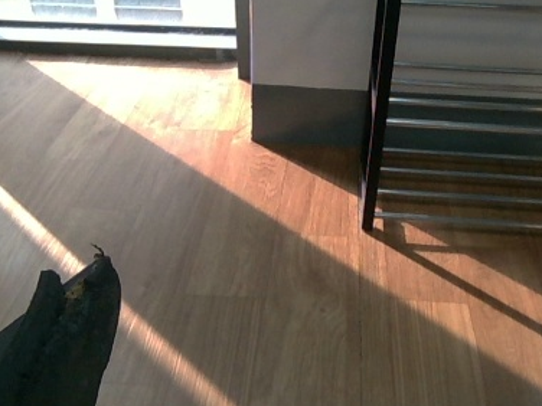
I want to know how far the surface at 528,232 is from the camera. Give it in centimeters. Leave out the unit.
83.9
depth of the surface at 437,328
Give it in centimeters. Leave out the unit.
71.8
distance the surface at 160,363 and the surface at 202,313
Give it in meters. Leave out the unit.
0.083
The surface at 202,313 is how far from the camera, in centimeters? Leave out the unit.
74.6
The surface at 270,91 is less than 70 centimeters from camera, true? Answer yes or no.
no
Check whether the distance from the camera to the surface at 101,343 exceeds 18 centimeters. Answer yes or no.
no
